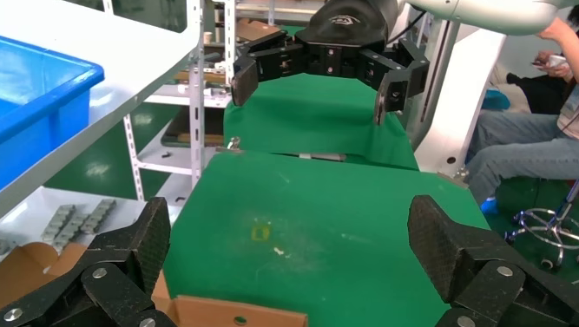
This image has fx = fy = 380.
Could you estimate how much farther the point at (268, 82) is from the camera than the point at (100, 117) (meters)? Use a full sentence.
Subtracting the depth of the point at (100, 117) from that of the point at (268, 82) gives 1.04m.

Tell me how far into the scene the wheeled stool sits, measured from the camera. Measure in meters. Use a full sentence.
The estimated depth of the wheeled stool from the camera is 1.99m.

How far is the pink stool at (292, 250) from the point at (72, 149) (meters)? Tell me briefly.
The camera can't see the pink stool from here.

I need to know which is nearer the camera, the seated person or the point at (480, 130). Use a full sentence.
In the depth comparison of the seated person and the point at (480, 130), the closer one is the seated person.

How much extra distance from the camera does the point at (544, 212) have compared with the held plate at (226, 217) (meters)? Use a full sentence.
I can't tell, because I don't see any held plate.

